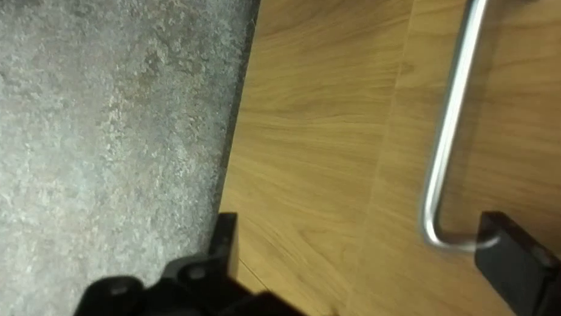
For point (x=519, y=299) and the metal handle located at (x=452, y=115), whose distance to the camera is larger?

The metal handle located at (x=452, y=115), I'd say.

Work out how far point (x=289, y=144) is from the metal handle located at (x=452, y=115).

About 44.8 cm, straight-line.

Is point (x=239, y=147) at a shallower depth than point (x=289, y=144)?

nope

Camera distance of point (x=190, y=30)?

About 87.4 cm.

